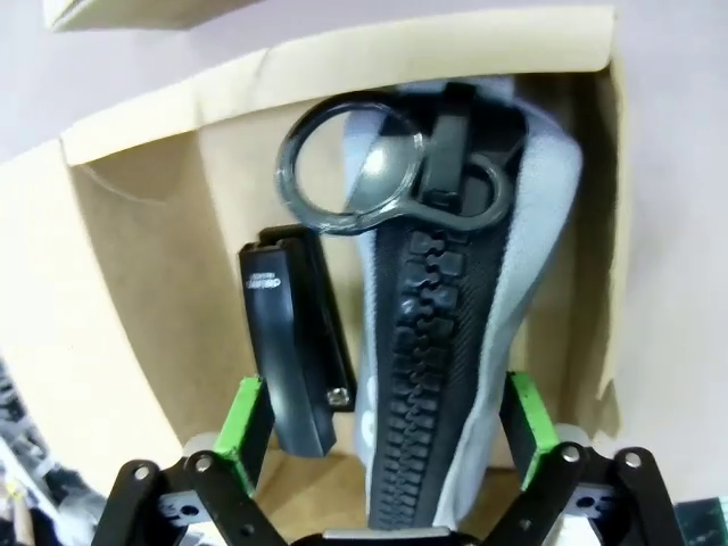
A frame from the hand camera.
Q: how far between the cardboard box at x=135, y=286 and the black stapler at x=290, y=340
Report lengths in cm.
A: 7.5 centimeters
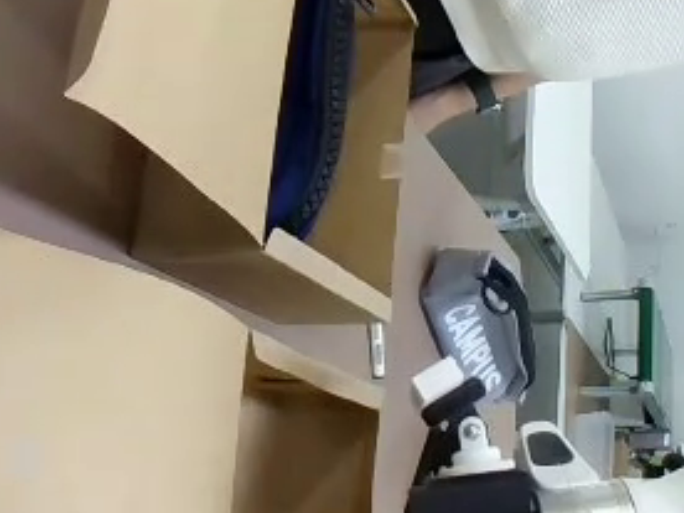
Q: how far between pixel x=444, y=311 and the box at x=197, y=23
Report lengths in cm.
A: 61.2 centimeters
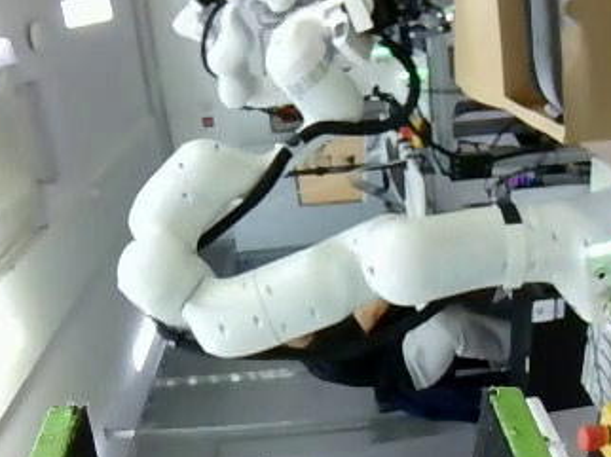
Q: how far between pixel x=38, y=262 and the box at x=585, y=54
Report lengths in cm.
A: 315.6 centimeters
